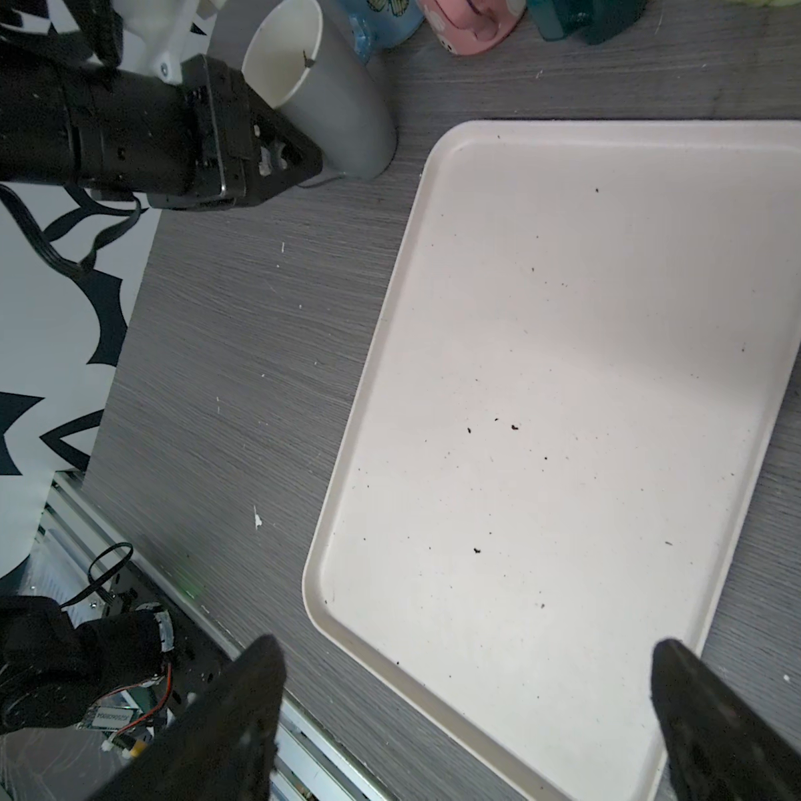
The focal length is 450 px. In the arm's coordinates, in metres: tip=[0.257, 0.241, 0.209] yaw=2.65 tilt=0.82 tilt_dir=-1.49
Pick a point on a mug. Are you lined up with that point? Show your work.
Mug: at (336, 123)
Spot straight below the gripper: (629, 555)
Gap right in the picture ≈ -0.169 m
Gap up in the picture ≈ 0.283 m
Picture right, in the arm's axes = (cos(yaw), sin(yaw)) = (cos(2.65), sin(2.65)) = (-0.882, 0.472)
Picture up, in the arm's axes = (-sin(yaw), cos(yaw)) = (-0.472, -0.882)
Move = gap right * picture right + gap up * picture up = -0.169 * (-0.882, 0.472) + 0.283 * (-0.472, -0.882) = (0.015, -0.329) m
Goal = tip + move = (0.257, 0.241) + (0.015, -0.329) = (0.272, -0.088) m
Distance to move = sqrt(0.015^2 + (-0.329)^2) = 0.329 m
Lined up (within 0.02 m)? 0.329 >= 0.02, so no
